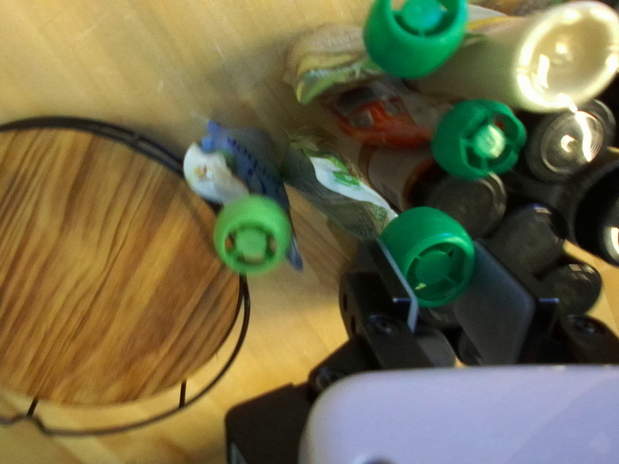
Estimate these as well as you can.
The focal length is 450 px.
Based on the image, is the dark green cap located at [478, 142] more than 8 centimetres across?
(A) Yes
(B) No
(B) No
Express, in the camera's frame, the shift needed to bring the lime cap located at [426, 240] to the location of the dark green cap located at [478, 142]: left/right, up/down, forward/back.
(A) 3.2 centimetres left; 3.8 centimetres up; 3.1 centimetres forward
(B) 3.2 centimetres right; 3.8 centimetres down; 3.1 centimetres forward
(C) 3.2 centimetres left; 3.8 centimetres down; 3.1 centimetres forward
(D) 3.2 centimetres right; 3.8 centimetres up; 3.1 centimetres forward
(D) 3.2 centimetres right; 3.8 centimetres up; 3.1 centimetres forward
